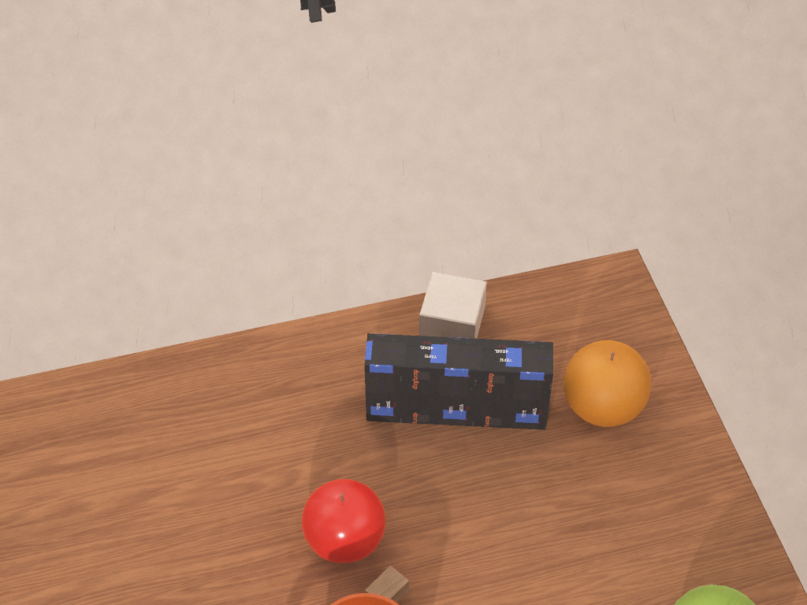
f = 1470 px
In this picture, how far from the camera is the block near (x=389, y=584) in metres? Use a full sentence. From the lens, the block near (x=389, y=584) is about 1.25 m away.
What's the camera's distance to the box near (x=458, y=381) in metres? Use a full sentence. Along the camera's viewing axis, the box near (x=458, y=381) is 1.32 m out.
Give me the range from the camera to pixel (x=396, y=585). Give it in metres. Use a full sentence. The estimated depth of pixel (x=396, y=585) from the camera is 1.25 m.
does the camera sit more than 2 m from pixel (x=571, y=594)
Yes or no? no
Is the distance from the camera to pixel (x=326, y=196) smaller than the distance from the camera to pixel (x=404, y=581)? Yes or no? no
